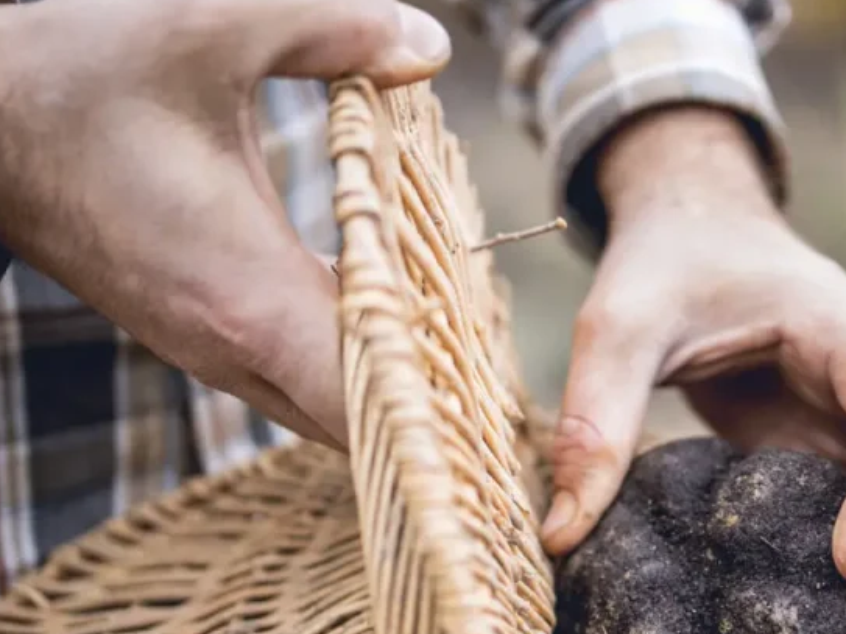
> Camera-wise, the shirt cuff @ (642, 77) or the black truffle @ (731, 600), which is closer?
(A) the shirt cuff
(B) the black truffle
B
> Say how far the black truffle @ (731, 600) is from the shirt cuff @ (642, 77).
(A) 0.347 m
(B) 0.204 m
B
